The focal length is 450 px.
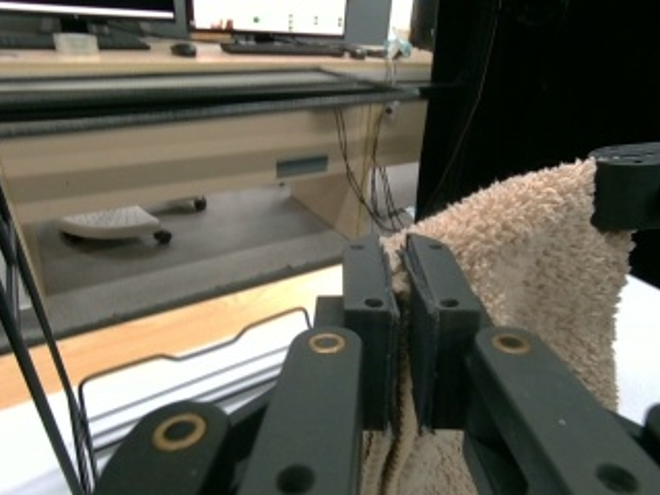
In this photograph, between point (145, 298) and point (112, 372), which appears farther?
point (145, 298)

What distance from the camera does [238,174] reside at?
4.960 feet

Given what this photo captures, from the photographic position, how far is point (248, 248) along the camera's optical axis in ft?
5.917

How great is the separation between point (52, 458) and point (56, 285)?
54.34 inches

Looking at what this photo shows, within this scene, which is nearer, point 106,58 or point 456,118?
point 106,58

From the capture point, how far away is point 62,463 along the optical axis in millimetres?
234

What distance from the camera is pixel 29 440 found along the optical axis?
0.343 metres

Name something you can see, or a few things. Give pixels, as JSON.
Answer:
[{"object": "monitors", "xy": [221, 15]}]

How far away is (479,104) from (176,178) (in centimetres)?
99.3

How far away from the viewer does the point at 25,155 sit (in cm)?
117.3

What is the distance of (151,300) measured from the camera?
4.863 ft

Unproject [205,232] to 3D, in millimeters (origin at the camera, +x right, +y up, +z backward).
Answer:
(-523, 65, -1906)

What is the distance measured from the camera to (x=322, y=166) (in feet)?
5.492

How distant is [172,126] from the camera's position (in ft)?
4.378

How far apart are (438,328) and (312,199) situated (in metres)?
2.036

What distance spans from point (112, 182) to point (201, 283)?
1.474ft

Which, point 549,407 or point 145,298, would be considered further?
point 145,298

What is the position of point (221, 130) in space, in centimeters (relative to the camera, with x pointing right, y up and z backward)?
(-33.8, 36.5, -141.6)
